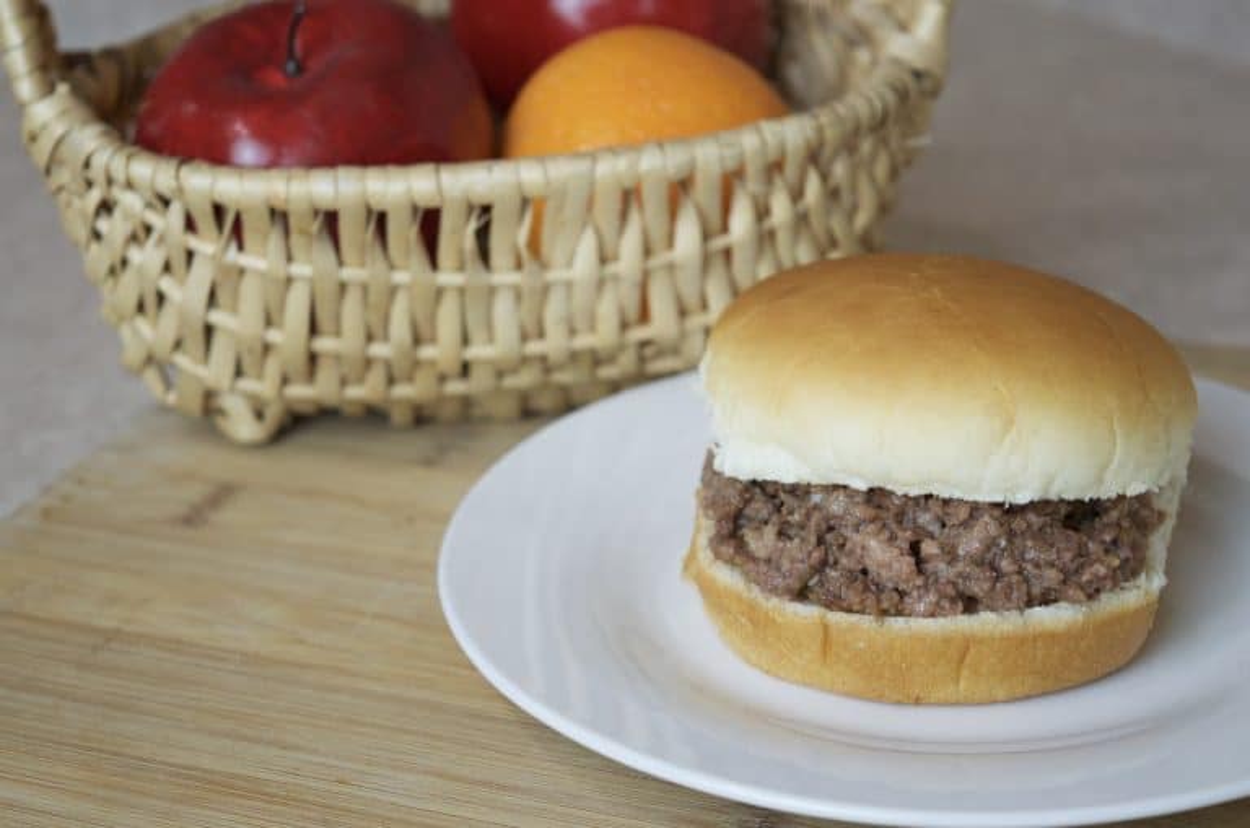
Q: Find which of the orange at (633, 95) and the ground beef filling lies farther from the camera.
A: The orange
Q: At what distance from the camera does the top bun at (946, 381) appear, in cm? Round it. Spell it out.
A: Forty-six centimetres
Q: Can you estimate how far the top bun at (946, 381) is from the orange at (633, 95), in cm? Round it. Spell it out.
A: Seventeen centimetres
Q: How wide must the gripper open to fit around the sandwich, in cm? Round it. Spell it out.
A: Ten centimetres
Q: Report the longest visible dimension of the ground beef filling. Report lengths in cm. Round it. Spell it out.
A: Nine centimetres
Q: How far is the bottom bun at (930, 640) from where the picture was taken, in cm? Round it. Spell it out.
A: Forty-six centimetres
